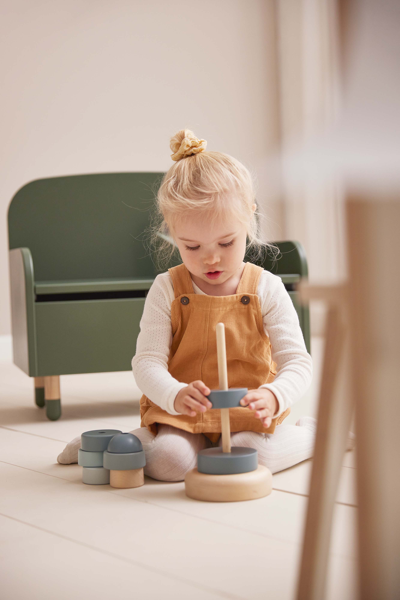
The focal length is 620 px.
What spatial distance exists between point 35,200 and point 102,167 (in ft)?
3.83

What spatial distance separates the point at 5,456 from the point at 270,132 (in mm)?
2615

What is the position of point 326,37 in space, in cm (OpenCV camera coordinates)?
(62, -129, 304)

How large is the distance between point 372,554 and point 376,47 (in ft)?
1.02

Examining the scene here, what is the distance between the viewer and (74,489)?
3.09ft

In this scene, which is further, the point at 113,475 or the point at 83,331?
the point at 83,331

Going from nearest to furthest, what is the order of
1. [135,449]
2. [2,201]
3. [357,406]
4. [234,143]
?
[357,406]
[135,449]
[2,201]
[234,143]

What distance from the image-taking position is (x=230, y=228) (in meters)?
0.99

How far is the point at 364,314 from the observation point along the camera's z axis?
39cm

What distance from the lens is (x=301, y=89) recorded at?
127 inches

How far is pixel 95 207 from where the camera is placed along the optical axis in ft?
6.27

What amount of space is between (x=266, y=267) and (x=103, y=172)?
4.22 feet

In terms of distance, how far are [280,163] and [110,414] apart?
2198 millimetres

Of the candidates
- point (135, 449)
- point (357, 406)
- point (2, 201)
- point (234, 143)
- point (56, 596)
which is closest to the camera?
point (357, 406)

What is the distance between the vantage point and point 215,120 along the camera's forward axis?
322cm

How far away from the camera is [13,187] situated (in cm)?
279

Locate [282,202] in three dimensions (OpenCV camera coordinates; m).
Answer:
(0.45, -0.53, 3.37)

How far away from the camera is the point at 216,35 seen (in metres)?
3.19

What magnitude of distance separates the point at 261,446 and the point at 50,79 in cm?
238

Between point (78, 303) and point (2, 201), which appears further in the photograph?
point (2, 201)

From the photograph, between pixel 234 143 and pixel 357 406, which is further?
pixel 234 143

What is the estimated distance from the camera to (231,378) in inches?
41.0

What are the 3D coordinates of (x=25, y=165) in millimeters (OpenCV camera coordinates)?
(-795, -615, 2811)
